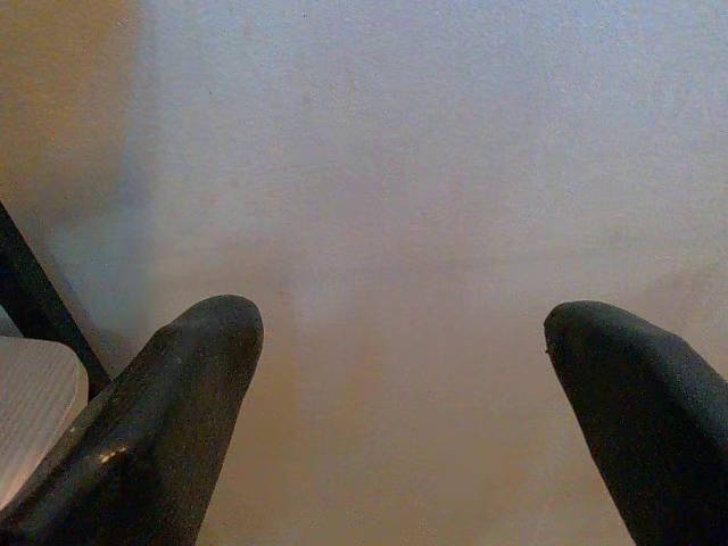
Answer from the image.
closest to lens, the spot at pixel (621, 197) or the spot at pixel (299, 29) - the spot at pixel (299, 29)
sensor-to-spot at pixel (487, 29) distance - 22.5 centimeters
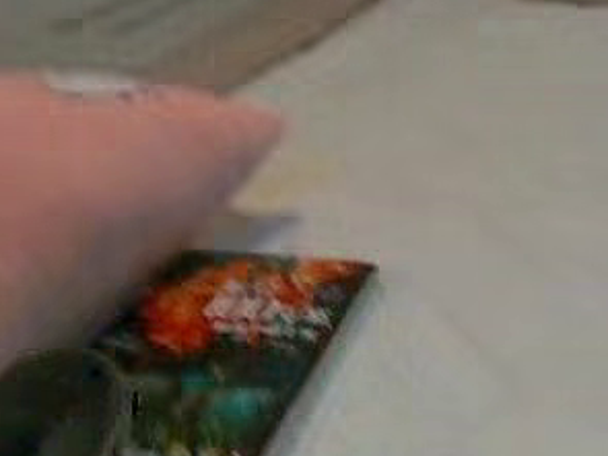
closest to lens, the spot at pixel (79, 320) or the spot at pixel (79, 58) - the spot at pixel (79, 320)
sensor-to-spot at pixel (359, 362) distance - 45.0 centimeters
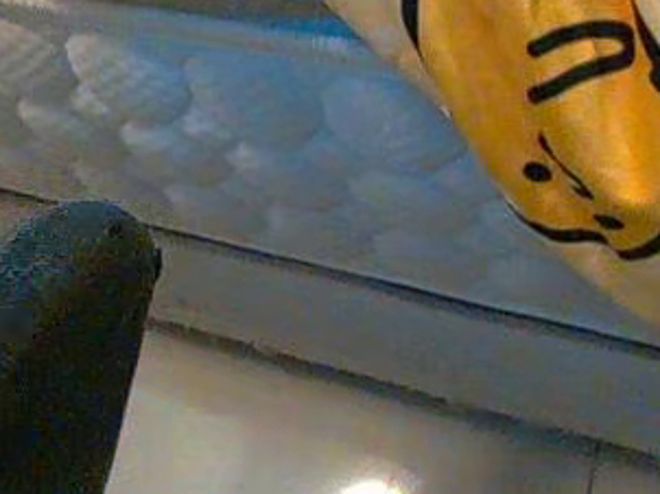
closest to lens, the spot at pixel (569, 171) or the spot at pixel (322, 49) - the spot at pixel (569, 171)
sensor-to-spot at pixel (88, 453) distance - 8.5 centimeters
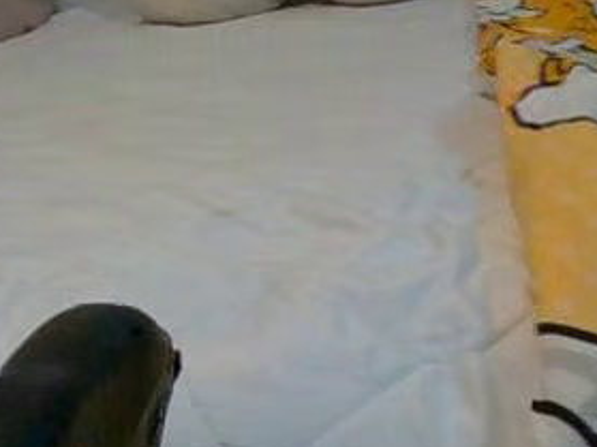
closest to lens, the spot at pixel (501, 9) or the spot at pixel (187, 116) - the spot at pixel (187, 116)
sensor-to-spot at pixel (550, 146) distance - 53.3 centimeters
